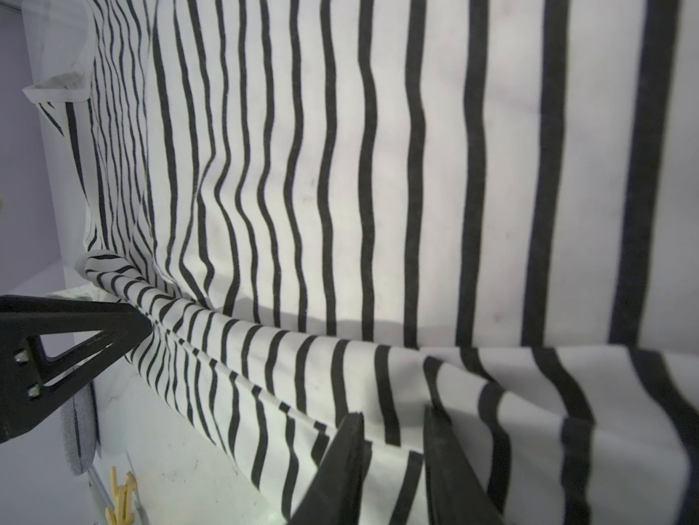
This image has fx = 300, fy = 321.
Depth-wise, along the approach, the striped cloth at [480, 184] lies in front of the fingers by 20 millimetres.
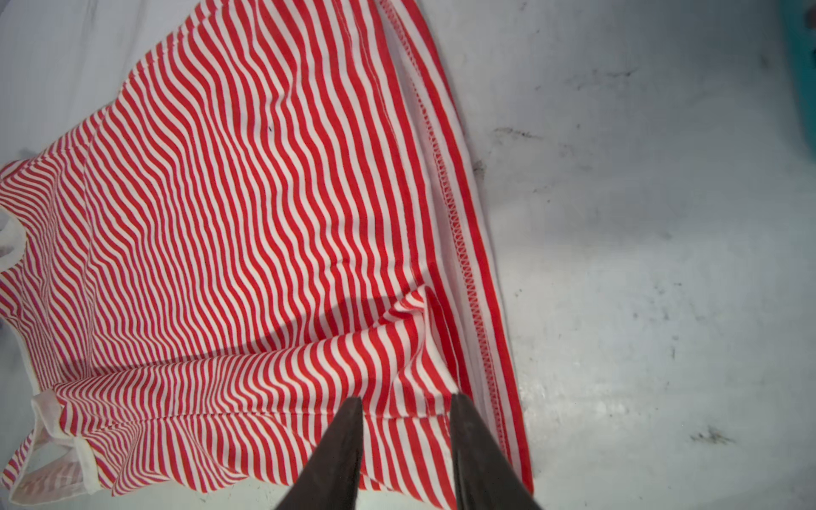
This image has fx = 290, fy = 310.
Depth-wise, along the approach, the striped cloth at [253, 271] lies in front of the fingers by 106 millimetres.
